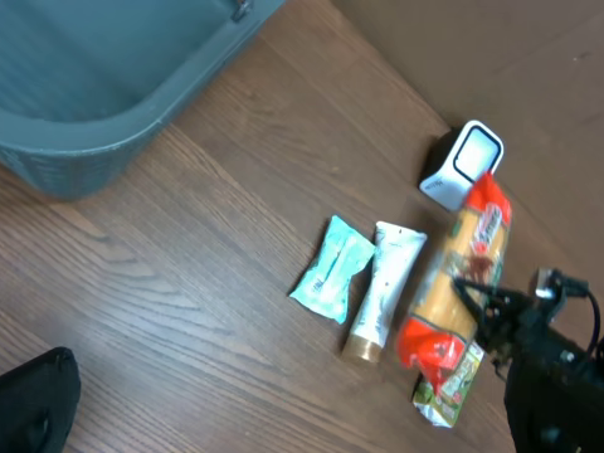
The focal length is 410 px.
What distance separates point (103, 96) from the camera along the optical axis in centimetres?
47.4

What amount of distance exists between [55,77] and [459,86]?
600 millimetres

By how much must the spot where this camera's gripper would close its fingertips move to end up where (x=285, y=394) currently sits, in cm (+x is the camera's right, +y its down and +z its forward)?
(-1.7, 17.4, 40.9)

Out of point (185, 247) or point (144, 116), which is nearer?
point (144, 116)

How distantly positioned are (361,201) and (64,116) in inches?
16.04

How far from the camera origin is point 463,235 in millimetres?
547

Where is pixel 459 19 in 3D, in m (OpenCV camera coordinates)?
(0.235, -0.309, 0.614)

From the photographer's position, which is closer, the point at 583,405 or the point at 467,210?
the point at 583,405

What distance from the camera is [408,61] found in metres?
0.71

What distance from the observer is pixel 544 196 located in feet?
2.54

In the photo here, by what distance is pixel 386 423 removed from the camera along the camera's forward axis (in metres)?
0.56

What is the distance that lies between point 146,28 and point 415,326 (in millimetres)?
508

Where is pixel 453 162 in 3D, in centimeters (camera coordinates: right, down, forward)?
(23.6, -9.9, 64.4)

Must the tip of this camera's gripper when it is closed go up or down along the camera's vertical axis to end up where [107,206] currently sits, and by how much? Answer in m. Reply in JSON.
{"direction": "up", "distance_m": 0.056}

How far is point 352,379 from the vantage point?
0.55 meters

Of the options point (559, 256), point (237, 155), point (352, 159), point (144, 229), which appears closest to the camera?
point (144, 229)

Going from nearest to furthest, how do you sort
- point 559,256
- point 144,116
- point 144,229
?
point 144,116, point 144,229, point 559,256

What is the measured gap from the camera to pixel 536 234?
0.81 meters

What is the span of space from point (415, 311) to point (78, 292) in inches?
15.41

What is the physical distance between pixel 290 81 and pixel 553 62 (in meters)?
0.38

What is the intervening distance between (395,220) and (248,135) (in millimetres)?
265

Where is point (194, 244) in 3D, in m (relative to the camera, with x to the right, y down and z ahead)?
(-0.130, 0.022, 0.489)

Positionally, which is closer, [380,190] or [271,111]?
[271,111]

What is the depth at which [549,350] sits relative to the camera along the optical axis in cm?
44.4

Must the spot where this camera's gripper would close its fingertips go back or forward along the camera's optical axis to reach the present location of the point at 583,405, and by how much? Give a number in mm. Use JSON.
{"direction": "back", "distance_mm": 26}

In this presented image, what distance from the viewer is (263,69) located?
588 mm

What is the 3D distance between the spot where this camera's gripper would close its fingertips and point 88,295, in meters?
0.40
